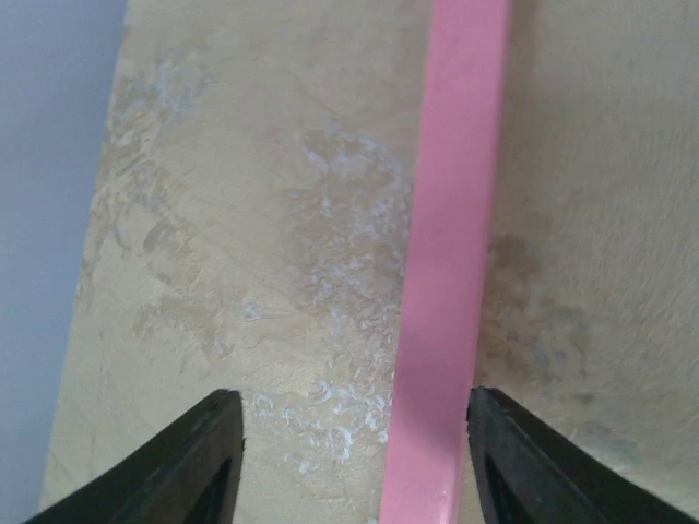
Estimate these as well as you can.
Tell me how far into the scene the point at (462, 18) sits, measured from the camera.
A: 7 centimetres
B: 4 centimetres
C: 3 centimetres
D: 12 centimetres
D: 12 centimetres
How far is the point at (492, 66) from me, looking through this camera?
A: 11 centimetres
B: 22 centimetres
A: 11 centimetres
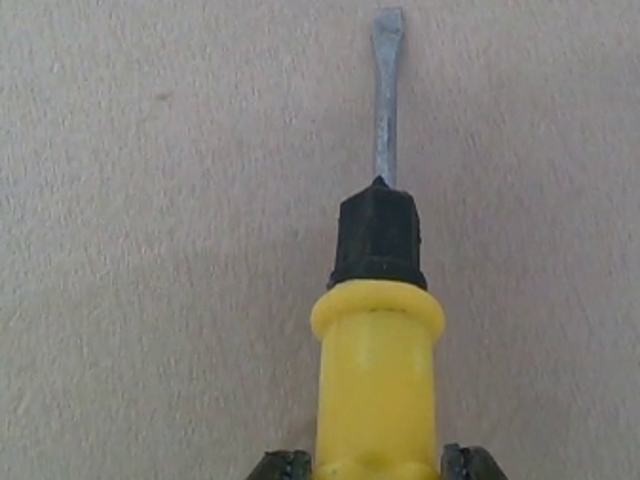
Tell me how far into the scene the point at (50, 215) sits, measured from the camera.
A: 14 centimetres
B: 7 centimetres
A: 14 centimetres
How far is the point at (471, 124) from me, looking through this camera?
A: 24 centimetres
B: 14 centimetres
B: 14 centimetres
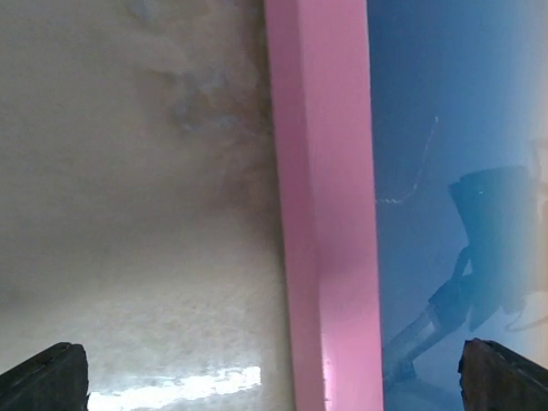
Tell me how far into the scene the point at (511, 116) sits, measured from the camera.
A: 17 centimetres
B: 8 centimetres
A: 17 centimetres
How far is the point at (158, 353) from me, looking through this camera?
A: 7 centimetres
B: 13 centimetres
B: 13 centimetres
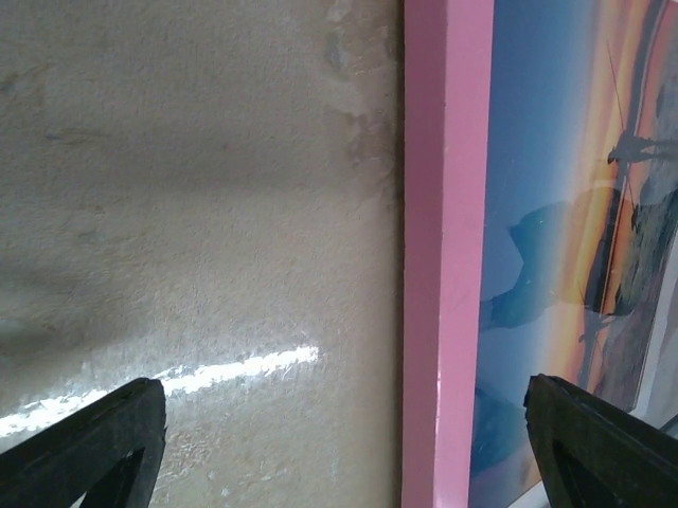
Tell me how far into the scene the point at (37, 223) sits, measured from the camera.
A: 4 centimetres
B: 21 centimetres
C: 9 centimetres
C: 9 centimetres
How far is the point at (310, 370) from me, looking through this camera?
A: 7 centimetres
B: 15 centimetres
B: 15 centimetres
